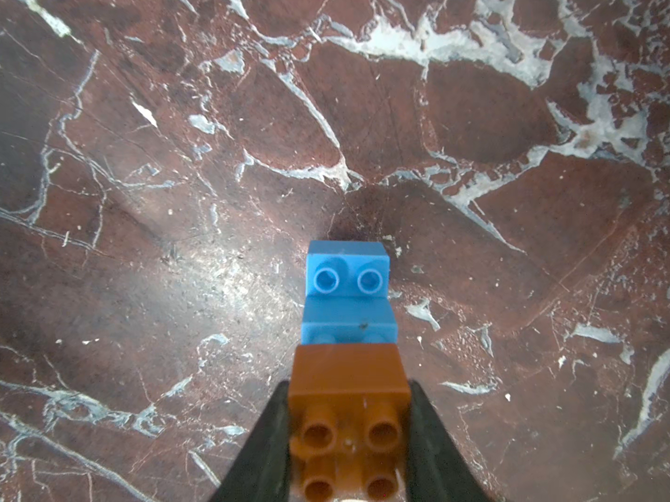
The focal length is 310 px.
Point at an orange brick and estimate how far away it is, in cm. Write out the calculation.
Position in the image: (349, 388)
Endpoints: (290, 423), (408, 421)
Apparent size = √((408 - 290)² + (423 - 421)²) = 118 px
Real size ≈ 3.0 cm
Depth = focal length × real size / apparent size = 310 × 3.0 / 118 = 7.9 cm
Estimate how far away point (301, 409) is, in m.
0.079
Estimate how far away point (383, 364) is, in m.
0.087
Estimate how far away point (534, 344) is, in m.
0.199
